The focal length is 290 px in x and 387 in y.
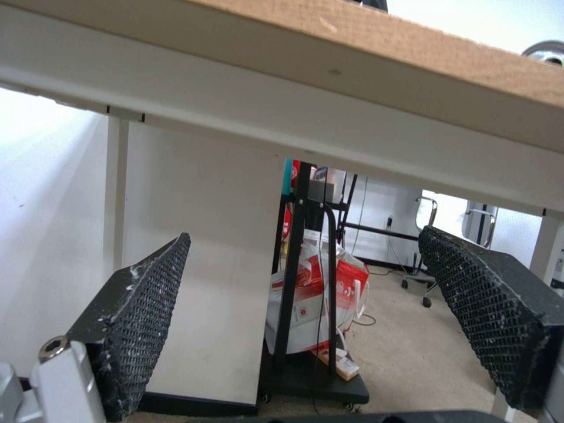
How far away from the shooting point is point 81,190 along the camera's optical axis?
0.769 meters

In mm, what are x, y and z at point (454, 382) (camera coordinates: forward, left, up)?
(1339, -825, -593)

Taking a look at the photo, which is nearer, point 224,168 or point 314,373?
point 224,168

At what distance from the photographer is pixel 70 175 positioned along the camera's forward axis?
76.0 cm

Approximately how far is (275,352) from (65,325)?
0.644 m

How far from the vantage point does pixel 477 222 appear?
2.550 meters

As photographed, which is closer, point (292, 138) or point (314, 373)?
point (292, 138)

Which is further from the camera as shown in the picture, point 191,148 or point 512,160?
point 191,148

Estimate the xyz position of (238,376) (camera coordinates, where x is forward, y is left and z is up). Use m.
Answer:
(0.881, 0.132, -0.375)

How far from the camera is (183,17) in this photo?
0.185 metres

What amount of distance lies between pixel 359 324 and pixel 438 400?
51.4 centimetres

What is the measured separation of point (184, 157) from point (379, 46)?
68.8cm

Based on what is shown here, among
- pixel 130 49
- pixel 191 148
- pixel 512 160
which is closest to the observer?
pixel 130 49

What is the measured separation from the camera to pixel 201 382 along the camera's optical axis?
34.19 inches

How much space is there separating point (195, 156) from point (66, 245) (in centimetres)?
40.4

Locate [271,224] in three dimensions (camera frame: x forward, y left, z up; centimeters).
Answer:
(83.5, 2.6, -2.0)

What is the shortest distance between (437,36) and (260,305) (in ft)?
2.486

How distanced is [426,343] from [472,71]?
5.691ft

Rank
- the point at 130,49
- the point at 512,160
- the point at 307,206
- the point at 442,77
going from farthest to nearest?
the point at 307,206, the point at 512,160, the point at 130,49, the point at 442,77

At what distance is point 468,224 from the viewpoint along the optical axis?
100.25 inches

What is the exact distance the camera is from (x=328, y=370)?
3.463 feet

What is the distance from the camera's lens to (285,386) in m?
0.945

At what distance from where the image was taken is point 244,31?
187 mm
